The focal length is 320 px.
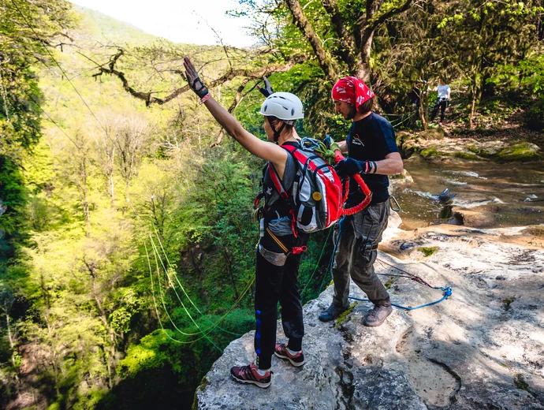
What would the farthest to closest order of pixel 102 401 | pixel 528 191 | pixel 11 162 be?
pixel 11 162, pixel 102 401, pixel 528 191

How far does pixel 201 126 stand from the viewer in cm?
1800

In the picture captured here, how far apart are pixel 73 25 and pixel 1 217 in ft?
55.9

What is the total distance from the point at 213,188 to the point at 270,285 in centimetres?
1377

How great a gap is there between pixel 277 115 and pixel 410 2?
7430mm

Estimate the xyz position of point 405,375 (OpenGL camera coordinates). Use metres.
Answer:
(1.10, -1.40, -2.61)

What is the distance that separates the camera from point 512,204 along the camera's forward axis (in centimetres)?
668

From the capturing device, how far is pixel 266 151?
1897 mm

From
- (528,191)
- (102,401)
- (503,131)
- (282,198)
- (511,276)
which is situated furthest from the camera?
(102,401)

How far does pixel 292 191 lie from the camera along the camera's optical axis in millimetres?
2125

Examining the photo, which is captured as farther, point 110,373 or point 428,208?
point 110,373

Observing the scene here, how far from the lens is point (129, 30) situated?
67.5 m

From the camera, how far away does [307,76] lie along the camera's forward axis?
9953 millimetres

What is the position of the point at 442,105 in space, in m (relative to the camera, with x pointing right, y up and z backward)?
(7.02, 4.10, -13.07)

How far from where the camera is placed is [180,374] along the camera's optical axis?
18.6 metres

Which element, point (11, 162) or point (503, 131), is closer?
point (503, 131)

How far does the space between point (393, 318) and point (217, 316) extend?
572 inches

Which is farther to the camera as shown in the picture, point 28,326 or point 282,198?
point 28,326

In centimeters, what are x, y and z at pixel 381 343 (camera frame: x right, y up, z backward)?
(103, -129, -296)

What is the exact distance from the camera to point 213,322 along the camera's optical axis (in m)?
14.7

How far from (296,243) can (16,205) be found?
97.7 feet

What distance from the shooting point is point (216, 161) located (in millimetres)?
15242

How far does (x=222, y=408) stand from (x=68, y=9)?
59.5 feet
